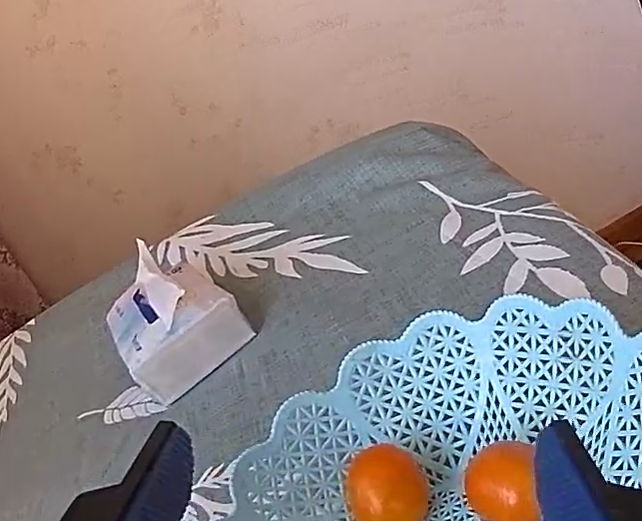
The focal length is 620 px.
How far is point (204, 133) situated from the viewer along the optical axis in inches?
47.41

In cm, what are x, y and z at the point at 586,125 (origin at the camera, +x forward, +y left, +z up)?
(130.1, -60.8, 31.6)

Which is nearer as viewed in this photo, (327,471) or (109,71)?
(327,471)

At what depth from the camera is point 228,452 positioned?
36.7 centimetres

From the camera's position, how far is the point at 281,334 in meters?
0.441

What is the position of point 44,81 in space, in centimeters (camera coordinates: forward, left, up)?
(111.4, 55.9, 36.1)

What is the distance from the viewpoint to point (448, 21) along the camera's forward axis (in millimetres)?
1175

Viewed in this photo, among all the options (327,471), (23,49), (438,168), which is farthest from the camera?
(23,49)

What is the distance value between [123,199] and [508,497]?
1144 millimetres

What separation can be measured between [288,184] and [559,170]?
0.933m

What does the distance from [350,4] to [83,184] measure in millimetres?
652

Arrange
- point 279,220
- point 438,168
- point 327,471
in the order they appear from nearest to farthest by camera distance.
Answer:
point 327,471 → point 438,168 → point 279,220

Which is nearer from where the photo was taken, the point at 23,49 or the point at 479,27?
the point at 23,49

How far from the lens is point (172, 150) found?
1209 mm

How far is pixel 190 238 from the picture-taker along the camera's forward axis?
625mm

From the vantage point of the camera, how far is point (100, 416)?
472 millimetres

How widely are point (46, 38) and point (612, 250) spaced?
1.122 meters

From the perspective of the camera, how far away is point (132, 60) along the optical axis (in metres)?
1.128

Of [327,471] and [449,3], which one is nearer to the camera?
[327,471]

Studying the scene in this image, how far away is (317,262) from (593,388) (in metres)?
0.298

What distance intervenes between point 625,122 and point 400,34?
1.941 ft

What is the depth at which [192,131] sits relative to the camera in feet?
3.935

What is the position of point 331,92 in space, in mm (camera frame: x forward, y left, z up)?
(1207, -20, 338)
